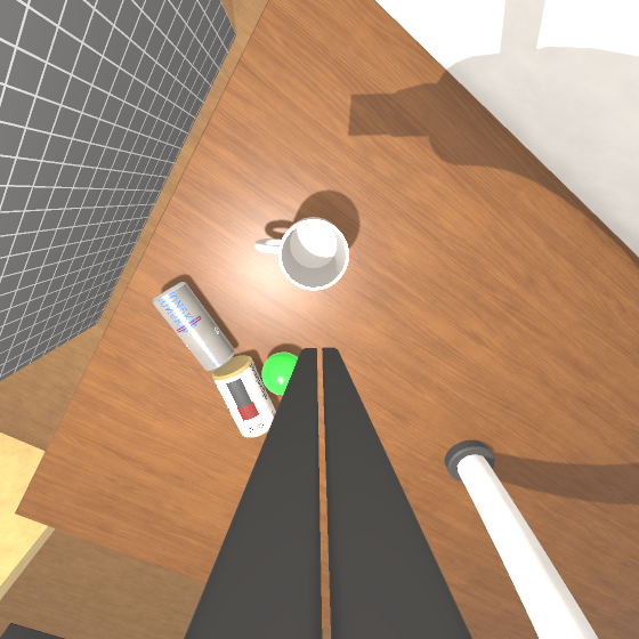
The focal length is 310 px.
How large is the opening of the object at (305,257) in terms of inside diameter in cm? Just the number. 7.6
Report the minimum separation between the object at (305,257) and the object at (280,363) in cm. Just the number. 12.8
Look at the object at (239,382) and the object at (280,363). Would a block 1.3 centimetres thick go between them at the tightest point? no
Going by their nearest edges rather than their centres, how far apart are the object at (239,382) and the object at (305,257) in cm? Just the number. 16.0
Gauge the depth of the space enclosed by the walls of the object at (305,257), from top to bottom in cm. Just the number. 9.1
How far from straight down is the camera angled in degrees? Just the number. 22
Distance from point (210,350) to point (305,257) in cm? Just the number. 19.6
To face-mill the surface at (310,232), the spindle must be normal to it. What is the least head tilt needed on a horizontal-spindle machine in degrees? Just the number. 90
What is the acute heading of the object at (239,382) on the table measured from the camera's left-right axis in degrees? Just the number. 73
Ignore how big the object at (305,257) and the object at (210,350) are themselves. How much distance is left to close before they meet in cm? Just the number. 12.6
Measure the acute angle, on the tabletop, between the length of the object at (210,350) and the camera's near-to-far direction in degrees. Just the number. 25
